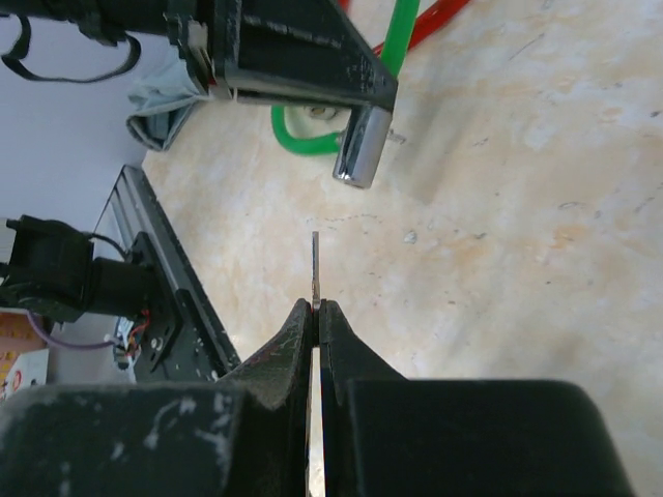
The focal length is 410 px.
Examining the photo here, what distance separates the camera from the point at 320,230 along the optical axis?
0.986 feet

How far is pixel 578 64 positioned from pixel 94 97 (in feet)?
2.130

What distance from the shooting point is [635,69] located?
17.8cm

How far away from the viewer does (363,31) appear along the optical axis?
0.319 meters

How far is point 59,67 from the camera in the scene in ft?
1.866

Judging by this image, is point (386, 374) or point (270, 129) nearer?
point (386, 374)

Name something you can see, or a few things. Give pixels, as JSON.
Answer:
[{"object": "thin key", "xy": [315, 266]}]

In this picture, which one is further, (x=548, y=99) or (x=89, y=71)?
(x=89, y=71)

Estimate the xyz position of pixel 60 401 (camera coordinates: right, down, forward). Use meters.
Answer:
(-0.022, 0.012, 0.033)

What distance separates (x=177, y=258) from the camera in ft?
1.521

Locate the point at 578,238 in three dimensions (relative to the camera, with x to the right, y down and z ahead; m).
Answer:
(0.110, -0.006, 0.179)

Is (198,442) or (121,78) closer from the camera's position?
(198,442)

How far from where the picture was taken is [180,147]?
0.534 meters

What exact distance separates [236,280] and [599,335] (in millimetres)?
280

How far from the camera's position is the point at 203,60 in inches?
6.52

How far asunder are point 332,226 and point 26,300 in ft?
0.963

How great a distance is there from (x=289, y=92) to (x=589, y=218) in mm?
147

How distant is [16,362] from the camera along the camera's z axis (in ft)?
2.248
